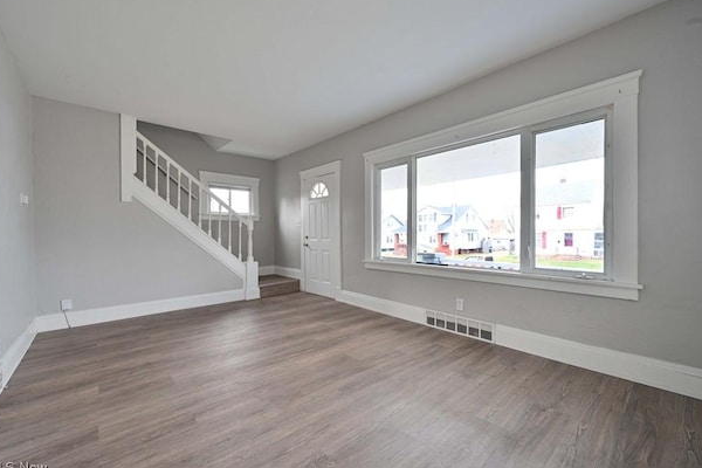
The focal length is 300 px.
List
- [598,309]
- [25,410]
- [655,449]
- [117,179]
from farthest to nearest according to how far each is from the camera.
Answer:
[117,179] → [598,309] → [25,410] → [655,449]

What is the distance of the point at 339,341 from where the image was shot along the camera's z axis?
322 centimetres

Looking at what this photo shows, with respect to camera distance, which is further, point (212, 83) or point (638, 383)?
point (212, 83)

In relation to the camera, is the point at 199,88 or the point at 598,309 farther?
the point at 199,88

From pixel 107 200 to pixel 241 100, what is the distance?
2247mm

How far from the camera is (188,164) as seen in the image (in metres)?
5.79

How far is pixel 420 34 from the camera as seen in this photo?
2.45 metres

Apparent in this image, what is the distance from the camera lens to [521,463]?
1.50 m

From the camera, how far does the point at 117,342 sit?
3.26 metres

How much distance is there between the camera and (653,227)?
2.19m

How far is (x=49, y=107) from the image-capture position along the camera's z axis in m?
3.71

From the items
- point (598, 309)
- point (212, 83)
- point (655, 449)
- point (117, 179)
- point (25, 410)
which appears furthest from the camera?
point (117, 179)

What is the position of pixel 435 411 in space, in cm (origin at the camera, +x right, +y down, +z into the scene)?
(55, 114, 195)

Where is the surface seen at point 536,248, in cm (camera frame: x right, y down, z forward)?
(175, 14, 284)

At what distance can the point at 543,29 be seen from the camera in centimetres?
240

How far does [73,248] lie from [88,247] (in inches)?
5.6

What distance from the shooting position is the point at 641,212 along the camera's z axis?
2231mm

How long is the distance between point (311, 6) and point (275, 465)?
9.35 ft

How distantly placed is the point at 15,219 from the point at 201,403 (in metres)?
2.57

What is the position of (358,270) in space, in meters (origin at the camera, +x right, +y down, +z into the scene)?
(0.12, 0.57, 4.70)

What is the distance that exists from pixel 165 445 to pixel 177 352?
56.8 inches

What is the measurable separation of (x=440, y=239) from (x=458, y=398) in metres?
2.00

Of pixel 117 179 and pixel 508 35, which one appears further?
pixel 117 179
